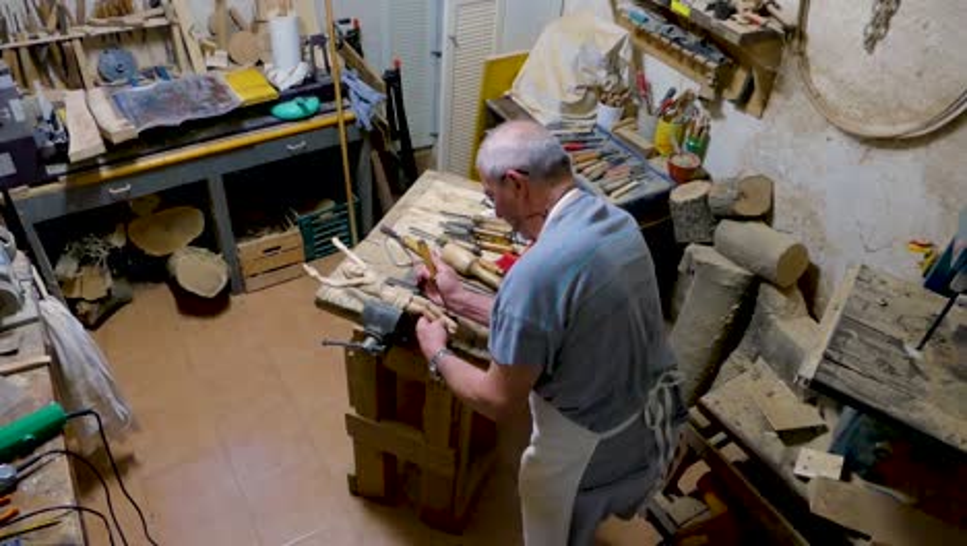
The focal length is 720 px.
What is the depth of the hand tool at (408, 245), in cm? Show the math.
Edges: (381, 225), (435, 280)
Physical span across the view ≈ 22.2 cm
Span in pixels = √((435 - 381)² + (280 - 225)²) = 77 px
Depth = focal length × physical span / span in pixels = 720 × 22.2 / 77 = 207.6 cm
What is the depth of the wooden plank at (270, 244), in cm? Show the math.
Edges: (237, 243), (303, 243)
Physical span across the view ≈ 31.5 cm
Span in pixels = 303 - 237 = 66 px
Depth = focal length × physical span / span in pixels = 720 × 31.5 / 66 = 343.6 cm
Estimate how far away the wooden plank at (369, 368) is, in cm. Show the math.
Edges: (361, 331), (371, 419)
Physical span across the view ≈ 27.0 cm
Span in pixels = √((371 - 361)² + (419 - 331)²) = 89 px
Depth = focal length × physical span / span in pixels = 720 × 27.0 / 89 = 218.4 cm
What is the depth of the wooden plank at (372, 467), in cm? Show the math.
Edges: (368, 444), (368, 498)
Physical span across the view ≈ 18.9 cm
Span in pixels = 498 - 444 = 54 px
Depth = focal length × physical span / span in pixels = 720 × 18.9 / 54 = 252.0 cm
